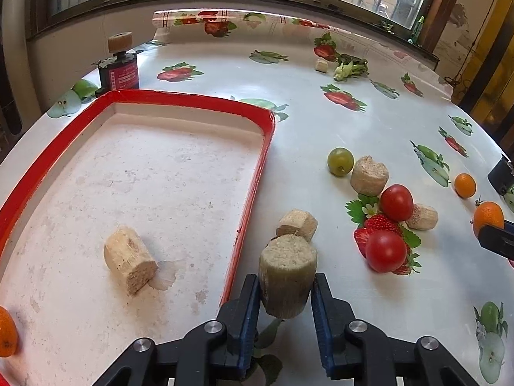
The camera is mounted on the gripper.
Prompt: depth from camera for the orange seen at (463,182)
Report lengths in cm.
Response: About 25.9 cm from the camera.

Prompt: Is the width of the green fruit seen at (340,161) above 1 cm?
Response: Yes.

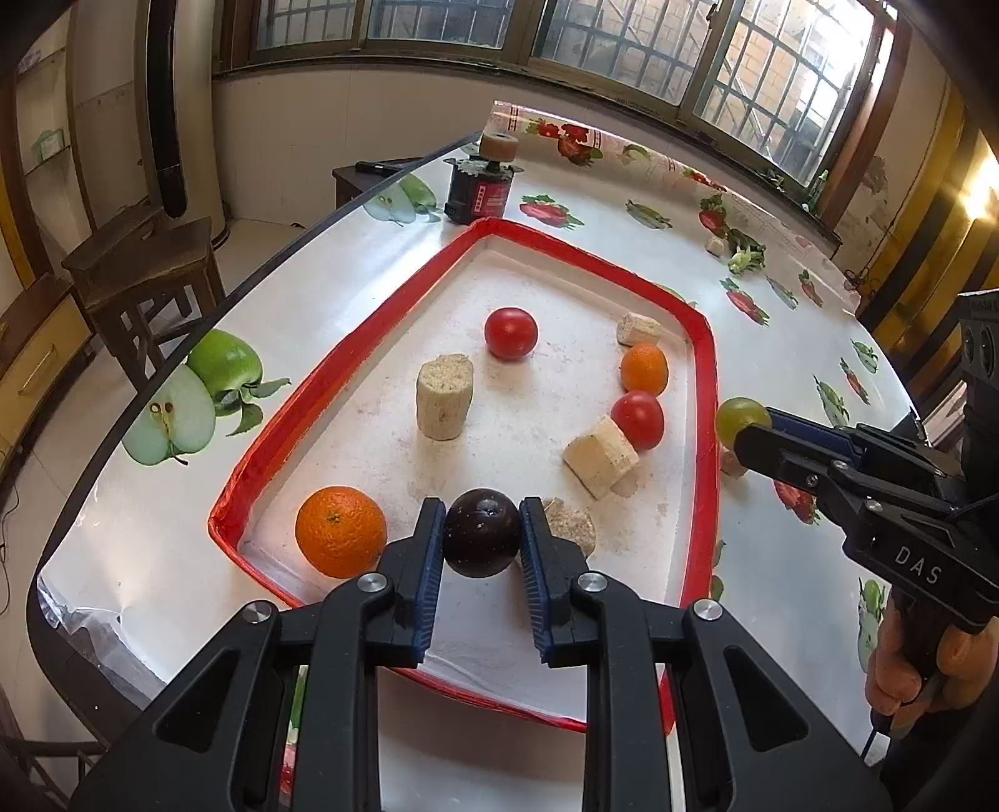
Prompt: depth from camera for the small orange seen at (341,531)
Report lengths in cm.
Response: About 12.6 cm from the camera.

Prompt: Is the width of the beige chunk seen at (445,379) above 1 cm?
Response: Yes.

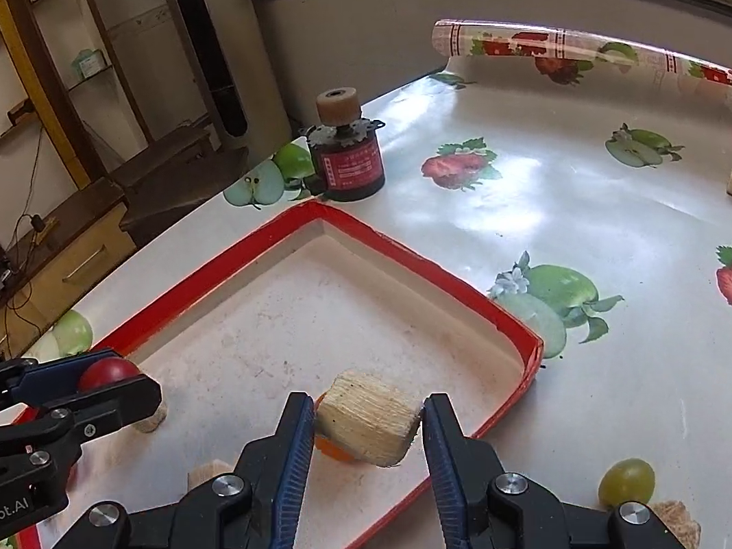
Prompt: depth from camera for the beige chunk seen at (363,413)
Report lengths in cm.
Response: About 11.5 cm from the camera.

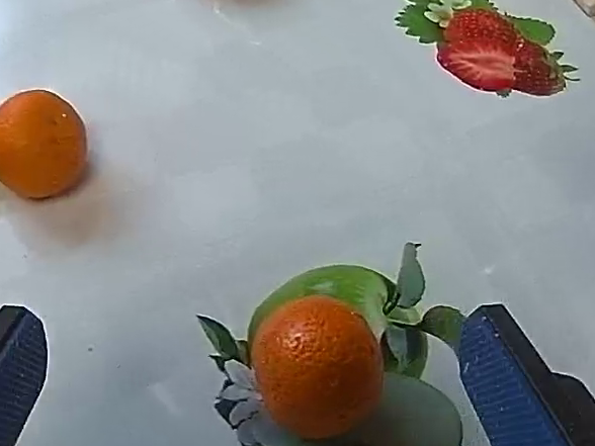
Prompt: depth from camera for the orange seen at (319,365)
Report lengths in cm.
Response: About 13.8 cm from the camera.

